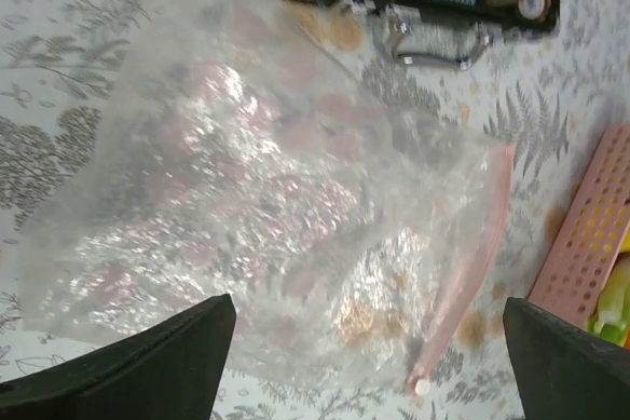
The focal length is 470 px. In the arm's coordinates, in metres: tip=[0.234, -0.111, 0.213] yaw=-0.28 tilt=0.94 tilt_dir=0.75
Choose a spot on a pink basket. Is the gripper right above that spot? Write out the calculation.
Pink basket: pixel (575, 270)
Spot straight below the gripper: (195, 248)
Error right in the image ≈ 0.382 m
Error up in the image ≈ -0.041 m
Image right, in the arm's axes = (cos(yaw), sin(yaw)) = (cos(-0.28), sin(-0.28)) = (0.961, -0.276)
Image up, in the arm's axes = (-sin(yaw), cos(yaw)) = (0.276, 0.961)
Move = error right * image right + error up * image up = 0.382 * (0.961, -0.276) + (-0.041) * (0.276, 0.961) = (0.356, -0.145) m
New position = tip + move = (0.234, -0.111) + (0.356, -0.145) = (0.590, -0.256) m
Length of the move = sqrt(0.356^2 + (-0.145)^2) = 0.384 m
Lined up (within 0.02 m)? 0.384 >= 0.02, so no
